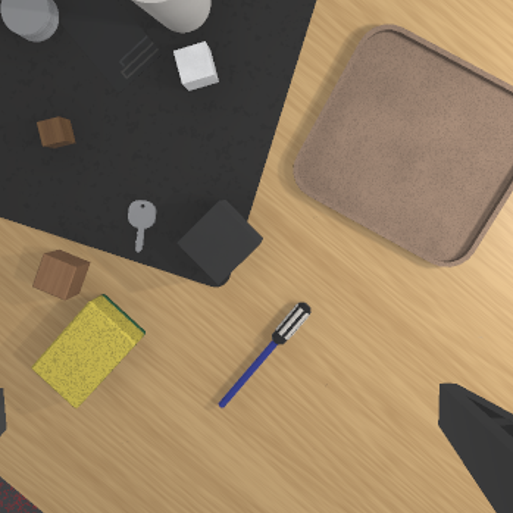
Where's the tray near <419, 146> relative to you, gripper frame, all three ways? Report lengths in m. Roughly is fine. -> 0.15 to the right, 0.09 up, 0.32 forward
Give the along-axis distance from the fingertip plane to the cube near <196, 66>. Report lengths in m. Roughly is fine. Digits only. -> 0.31
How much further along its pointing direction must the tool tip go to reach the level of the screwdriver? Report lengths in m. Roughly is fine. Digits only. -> 0.32
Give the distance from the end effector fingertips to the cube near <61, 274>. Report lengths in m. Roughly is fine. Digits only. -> 0.36
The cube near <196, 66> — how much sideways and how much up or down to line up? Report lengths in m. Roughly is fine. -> 0.04 to the left, 0.15 up
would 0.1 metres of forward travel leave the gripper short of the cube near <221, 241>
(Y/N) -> Y
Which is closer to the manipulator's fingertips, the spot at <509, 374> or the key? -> key
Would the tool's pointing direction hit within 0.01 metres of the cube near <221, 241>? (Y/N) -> N
